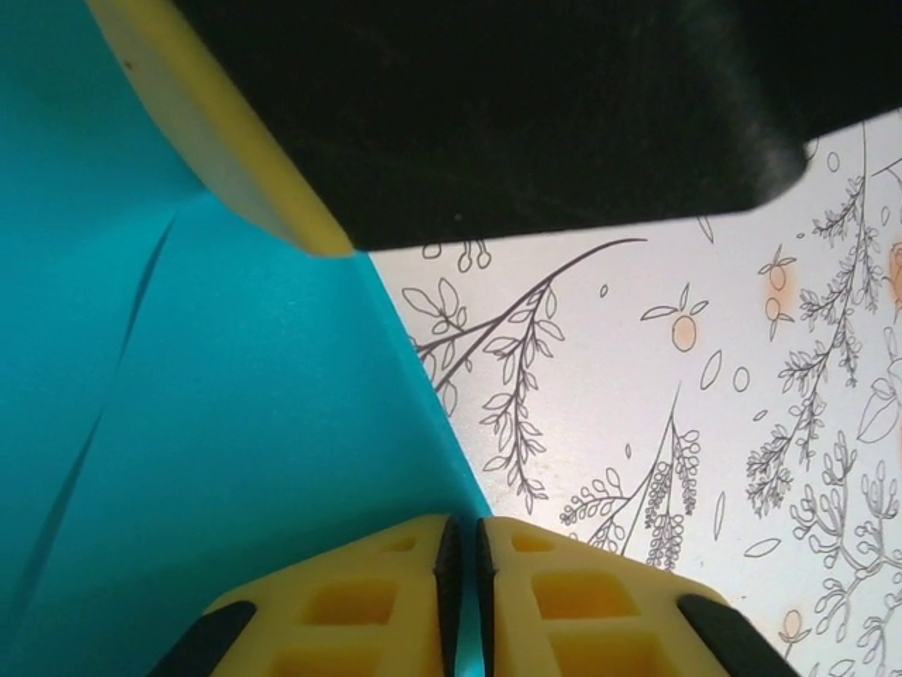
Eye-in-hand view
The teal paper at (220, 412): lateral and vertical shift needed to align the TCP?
Left: 3.7 cm / up: 2.7 cm
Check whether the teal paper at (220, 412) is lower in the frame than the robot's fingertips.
No
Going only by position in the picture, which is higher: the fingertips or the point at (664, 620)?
The fingertips
